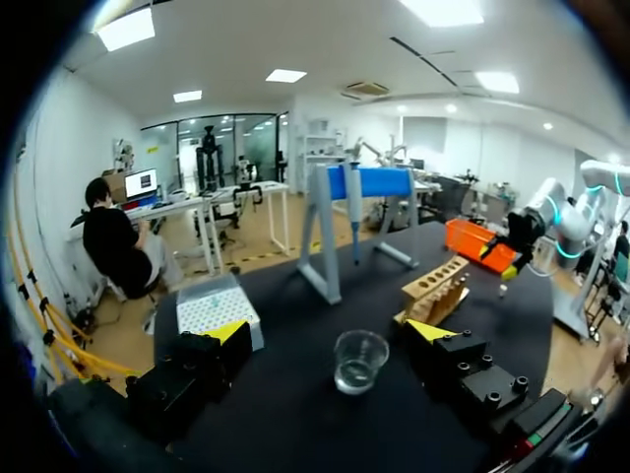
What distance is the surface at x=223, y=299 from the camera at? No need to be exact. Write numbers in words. One foot.
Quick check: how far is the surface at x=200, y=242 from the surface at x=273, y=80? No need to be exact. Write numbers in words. Ten feet.
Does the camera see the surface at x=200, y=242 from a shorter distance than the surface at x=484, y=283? Nope.
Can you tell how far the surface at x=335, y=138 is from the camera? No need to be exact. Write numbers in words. Fifteen feet.
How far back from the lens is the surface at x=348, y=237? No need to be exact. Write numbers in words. Nine feet.
